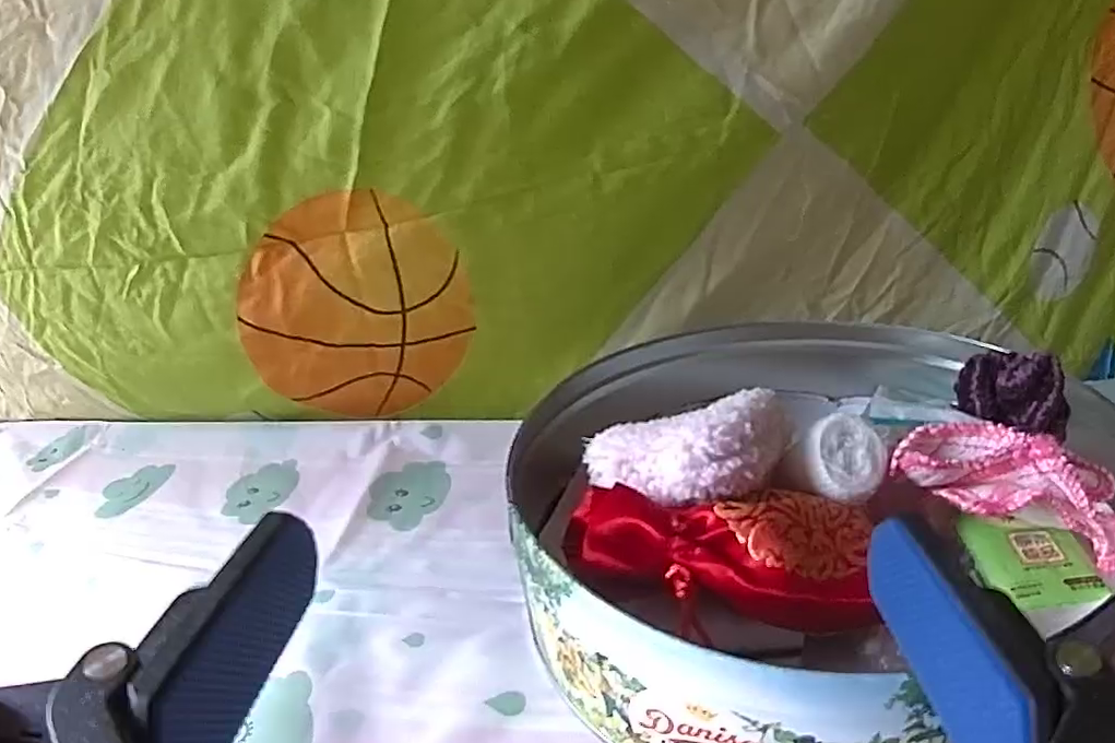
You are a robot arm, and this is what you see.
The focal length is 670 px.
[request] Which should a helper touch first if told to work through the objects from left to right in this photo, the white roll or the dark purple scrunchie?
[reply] The white roll
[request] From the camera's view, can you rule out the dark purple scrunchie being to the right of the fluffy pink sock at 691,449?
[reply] No
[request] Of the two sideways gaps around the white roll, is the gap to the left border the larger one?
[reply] Yes
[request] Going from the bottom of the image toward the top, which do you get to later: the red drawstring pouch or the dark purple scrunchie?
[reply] The dark purple scrunchie
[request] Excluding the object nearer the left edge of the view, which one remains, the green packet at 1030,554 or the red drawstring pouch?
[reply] The green packet
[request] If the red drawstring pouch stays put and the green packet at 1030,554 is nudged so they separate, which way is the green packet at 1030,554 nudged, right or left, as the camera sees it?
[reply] Right
